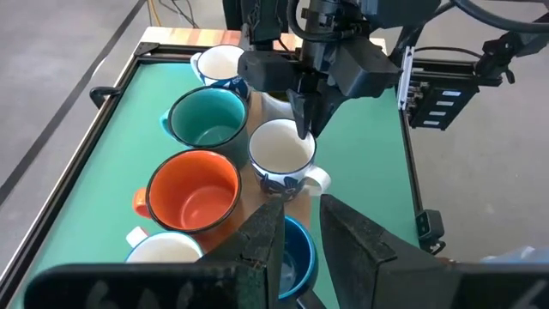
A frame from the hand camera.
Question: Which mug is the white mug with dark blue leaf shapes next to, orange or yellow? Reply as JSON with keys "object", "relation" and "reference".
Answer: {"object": "white mug with dark blue leaf shapes", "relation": "next to", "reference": "orange mug"}

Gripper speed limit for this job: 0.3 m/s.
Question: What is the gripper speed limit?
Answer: The gripper speed limit is 0.3 m/s.

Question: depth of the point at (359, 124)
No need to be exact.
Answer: 0.67 m

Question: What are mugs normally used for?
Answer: They are normally used for drinking hot drinks such as coffee or tea.

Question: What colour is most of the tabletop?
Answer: Most of the tabletop is green.

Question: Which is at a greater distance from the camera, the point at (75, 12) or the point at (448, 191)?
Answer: the point at (75, 12)

